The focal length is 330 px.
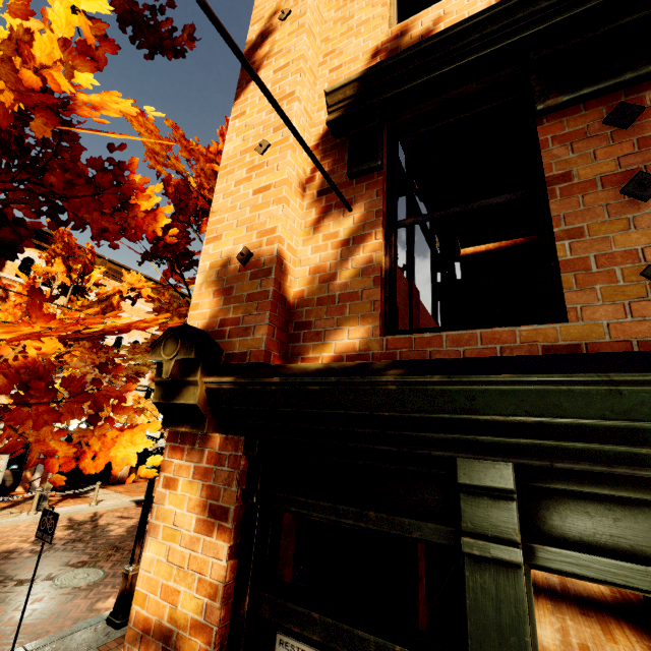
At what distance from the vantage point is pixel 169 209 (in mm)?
2598

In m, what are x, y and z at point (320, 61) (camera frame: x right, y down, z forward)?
(-0.05, -2.79, 3.44)

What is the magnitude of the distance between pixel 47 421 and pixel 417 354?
204 centimetres

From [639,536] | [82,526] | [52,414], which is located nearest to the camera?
[639,536]

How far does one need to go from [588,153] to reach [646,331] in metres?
1.08

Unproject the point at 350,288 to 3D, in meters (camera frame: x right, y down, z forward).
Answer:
(0.18, -0.27, 2.39)

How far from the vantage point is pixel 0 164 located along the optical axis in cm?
297

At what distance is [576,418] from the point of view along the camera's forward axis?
4.36 feet

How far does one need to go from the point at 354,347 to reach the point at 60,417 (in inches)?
66.8

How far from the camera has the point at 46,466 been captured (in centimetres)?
169

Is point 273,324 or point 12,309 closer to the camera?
point 273,324

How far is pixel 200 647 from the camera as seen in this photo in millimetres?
1950

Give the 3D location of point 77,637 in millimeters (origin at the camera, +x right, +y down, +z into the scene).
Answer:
(-4123, 5189, 5418)

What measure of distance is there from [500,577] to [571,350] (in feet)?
3.64

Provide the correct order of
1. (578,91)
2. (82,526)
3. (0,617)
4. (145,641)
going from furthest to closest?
1. (82,526)
2. (0,617)
3. (145,641)
4. (578,91)

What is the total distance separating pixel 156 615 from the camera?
7.13 feet

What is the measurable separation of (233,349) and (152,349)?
0.64 m

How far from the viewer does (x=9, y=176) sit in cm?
309

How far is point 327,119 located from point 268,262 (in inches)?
55.0

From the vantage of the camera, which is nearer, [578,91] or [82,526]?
[578,91]

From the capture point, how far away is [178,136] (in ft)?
21.9

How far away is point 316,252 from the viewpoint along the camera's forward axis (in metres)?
2.66
